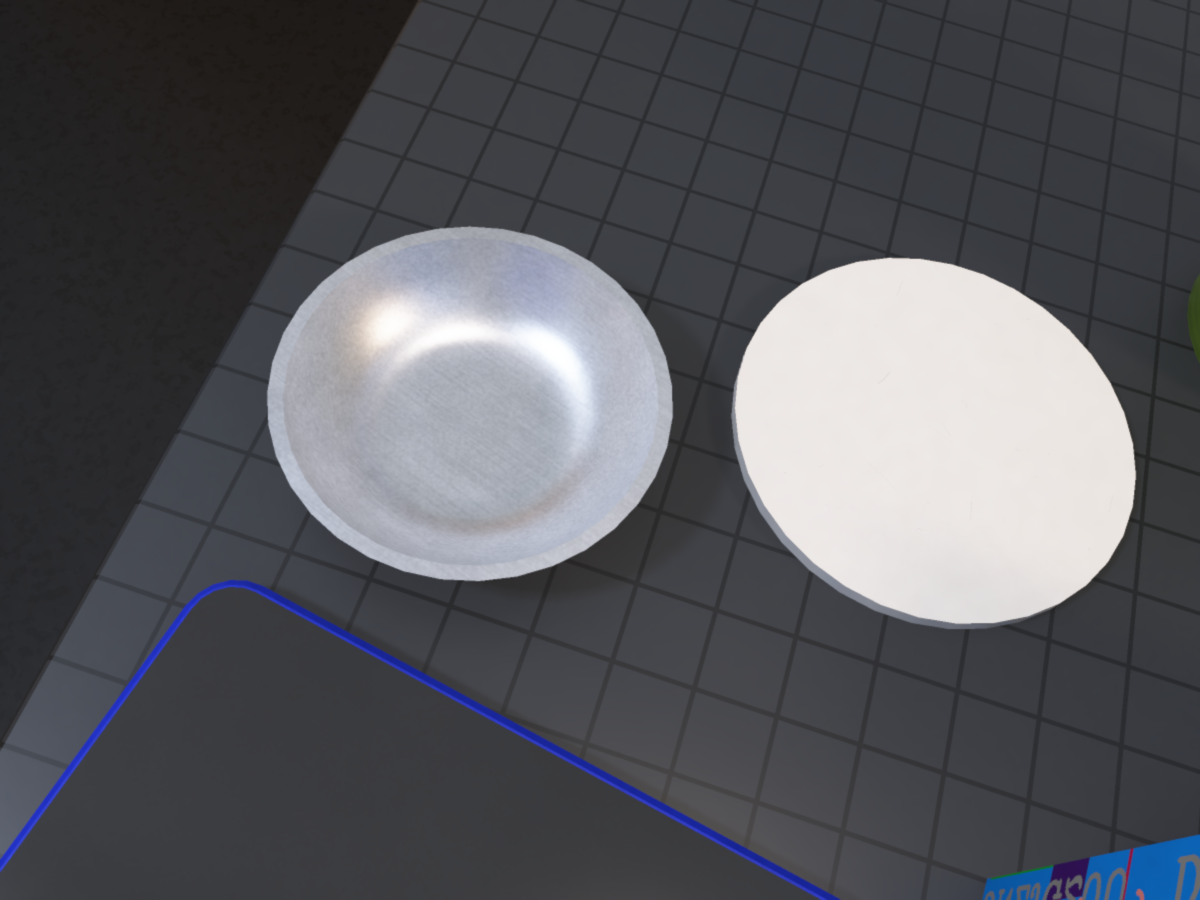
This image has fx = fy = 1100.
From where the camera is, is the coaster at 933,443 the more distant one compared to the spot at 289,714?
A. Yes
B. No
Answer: A. Yes
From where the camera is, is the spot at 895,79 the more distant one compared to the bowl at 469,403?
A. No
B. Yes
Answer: B. Yes
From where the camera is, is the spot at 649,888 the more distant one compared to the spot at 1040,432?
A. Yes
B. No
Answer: B. No
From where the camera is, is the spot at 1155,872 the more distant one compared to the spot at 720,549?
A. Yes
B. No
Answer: B. No
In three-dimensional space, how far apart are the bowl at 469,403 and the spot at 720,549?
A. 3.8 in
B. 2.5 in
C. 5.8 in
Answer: B. 2.5 in
